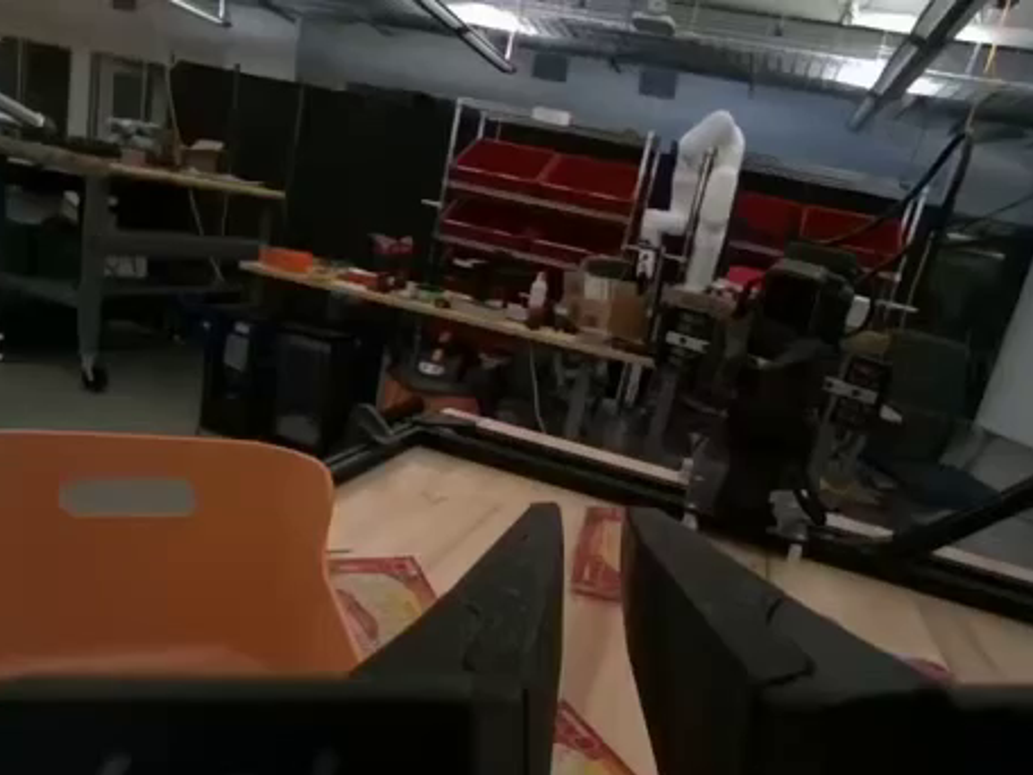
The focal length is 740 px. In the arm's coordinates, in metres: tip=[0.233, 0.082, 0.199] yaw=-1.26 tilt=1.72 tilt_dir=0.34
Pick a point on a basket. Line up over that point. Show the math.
Basket: at (75, 565)
Where the gripper would land: below the picture
Offset right in the picture ≈ -0.204 m
Offset up in the picture ≈ 0.222 m
Picture right, in the arm's axes = (cos(yaw), sin(yaw)) = (cos(-1.26), sin(-1.26)) = (0.306, -0.952)
Picture up, in the arm's axes = (-sin(yaw), cos(yaw)) = (0.952, 0.306)
Move = offset right × picture right + offset up × picture up = -0.204 × (0.306, -0.952) + 0.222 × (0.952, 0.306) = (0.149, 0.262) m
Goal = tip + move = (0.233, 0.082) + (0.149, 0.262) = (0.382, 0.344) m
Distance to move = √(0.149² + 0.262²) = 0.301 m
Lined up already (within 0.02 m)? 0.301 ≥ 0.02, so no
